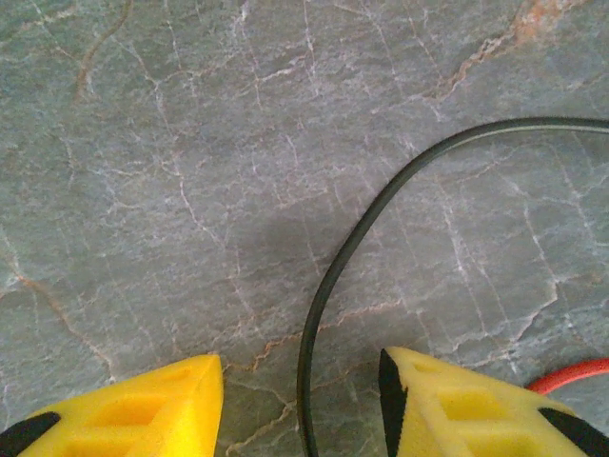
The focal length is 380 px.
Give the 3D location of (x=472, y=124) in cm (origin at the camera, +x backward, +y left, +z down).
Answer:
(-10.0, -4.6, -2.8)

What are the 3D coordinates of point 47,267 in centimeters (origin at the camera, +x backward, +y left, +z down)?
(-9.5, 6.5, 1.0)

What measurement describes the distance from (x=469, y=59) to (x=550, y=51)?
23 mm

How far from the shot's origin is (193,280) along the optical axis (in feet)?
0.32

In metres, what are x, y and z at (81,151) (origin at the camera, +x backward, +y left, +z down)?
(-0.097, 0.057, -0.020)

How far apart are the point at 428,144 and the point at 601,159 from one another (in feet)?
0.16

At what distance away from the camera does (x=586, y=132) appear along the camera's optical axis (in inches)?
3.96

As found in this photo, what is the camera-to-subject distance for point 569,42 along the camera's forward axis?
0.335 ft

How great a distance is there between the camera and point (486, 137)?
0.328 feet

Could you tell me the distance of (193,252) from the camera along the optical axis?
96mm

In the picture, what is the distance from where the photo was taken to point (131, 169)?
97mm

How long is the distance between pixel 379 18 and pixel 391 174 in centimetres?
4.3

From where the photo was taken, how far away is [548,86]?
0.10 m

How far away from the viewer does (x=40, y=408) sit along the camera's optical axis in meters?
0.09

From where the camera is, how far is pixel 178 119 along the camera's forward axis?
98mm

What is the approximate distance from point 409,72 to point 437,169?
0.090ft

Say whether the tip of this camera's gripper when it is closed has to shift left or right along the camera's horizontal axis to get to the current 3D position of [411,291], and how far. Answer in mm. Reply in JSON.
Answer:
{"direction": "right", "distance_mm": 28}

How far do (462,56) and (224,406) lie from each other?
111 mm

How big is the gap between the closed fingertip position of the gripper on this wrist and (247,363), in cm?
1.5

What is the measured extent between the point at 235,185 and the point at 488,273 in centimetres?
7.0

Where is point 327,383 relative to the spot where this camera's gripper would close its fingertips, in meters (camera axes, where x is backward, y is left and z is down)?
(-0.002, -0.006, 0.004)
